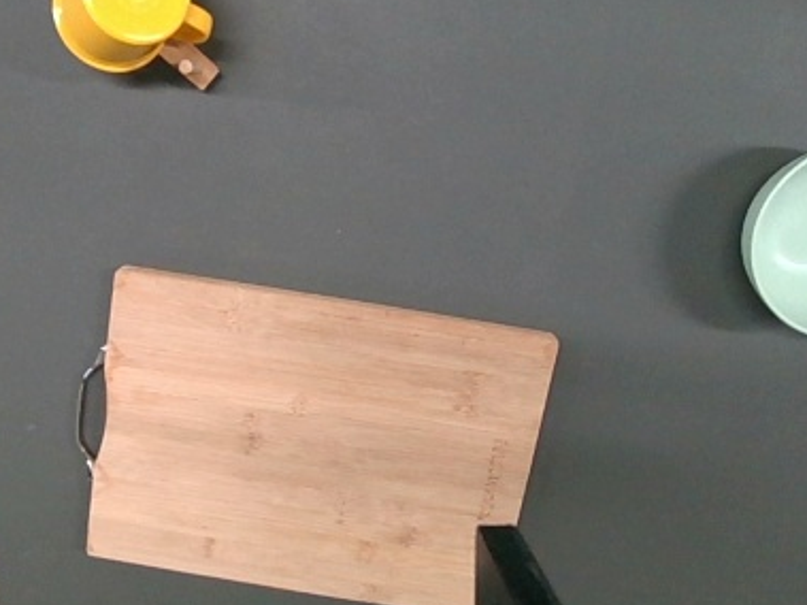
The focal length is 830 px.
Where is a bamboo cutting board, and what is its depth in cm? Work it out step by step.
Pixel: (305, 442)
Edges: (107, 412), (526, 477)
Apparent size = √((526 − 107)² + (477 − 412)²) = 424 px
Actual size ≈ 32.5 cm
Distance from the camera = focal length × actual size ÷ apparent size = 830 × 32.5 ÷ 424 = 63.6 cm
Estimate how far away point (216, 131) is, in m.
0.600
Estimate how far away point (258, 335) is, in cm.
61.8
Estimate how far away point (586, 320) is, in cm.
61.6
